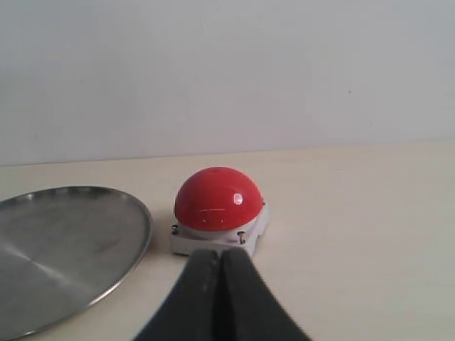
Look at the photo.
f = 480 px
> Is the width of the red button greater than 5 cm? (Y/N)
Y
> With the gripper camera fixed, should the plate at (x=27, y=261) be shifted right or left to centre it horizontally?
Right
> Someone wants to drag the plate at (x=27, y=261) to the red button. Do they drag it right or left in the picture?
Right
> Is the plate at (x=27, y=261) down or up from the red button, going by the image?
Down
